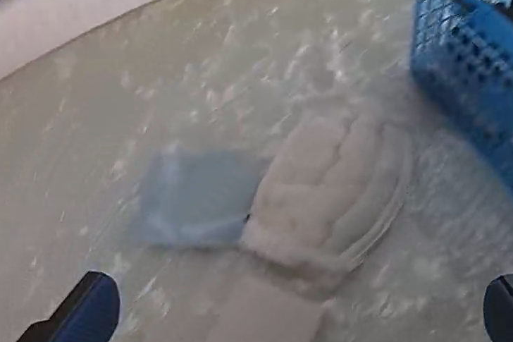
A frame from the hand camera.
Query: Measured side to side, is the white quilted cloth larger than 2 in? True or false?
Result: true
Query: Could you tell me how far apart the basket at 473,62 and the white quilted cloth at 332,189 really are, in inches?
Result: About 5.1 in, straight-line.
